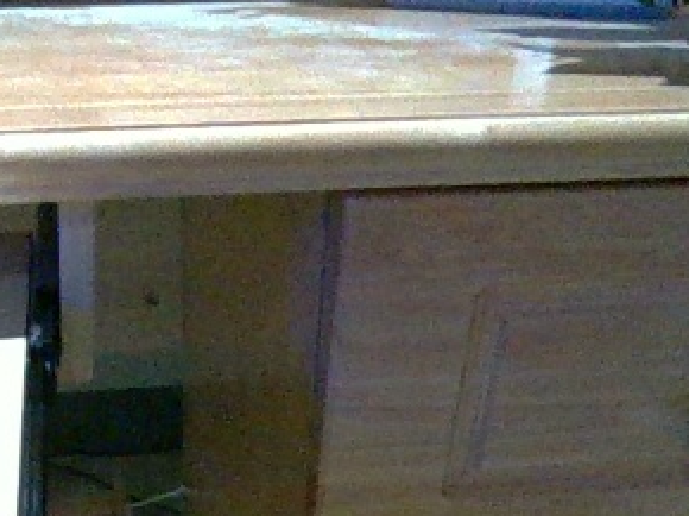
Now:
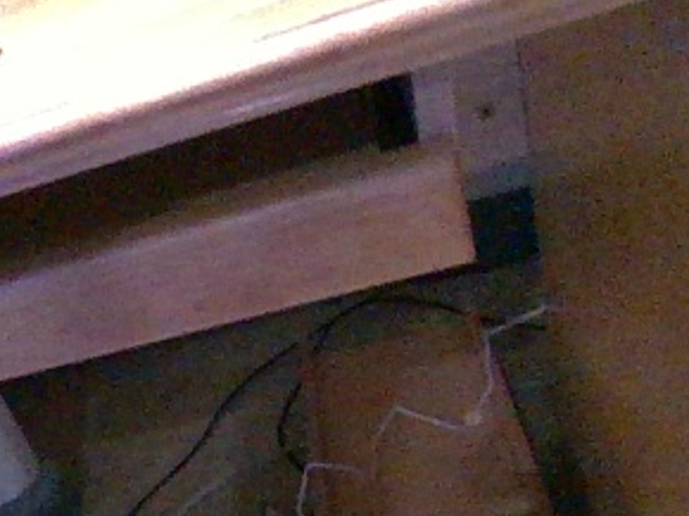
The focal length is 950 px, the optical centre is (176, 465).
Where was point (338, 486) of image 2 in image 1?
out of view
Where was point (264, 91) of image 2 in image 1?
out of view
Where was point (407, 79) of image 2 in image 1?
[54, 214]
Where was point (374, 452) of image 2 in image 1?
out of view
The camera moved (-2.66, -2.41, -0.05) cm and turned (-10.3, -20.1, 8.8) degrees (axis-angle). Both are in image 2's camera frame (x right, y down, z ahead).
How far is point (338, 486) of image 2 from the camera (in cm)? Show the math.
In image 1: out of view, so can't triangulate
Estimated depth ≈ 117.5 cm
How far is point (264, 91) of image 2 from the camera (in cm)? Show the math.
In image 1: out of view, so can't triangulate
Estimated depth ≈ 33.1 cm
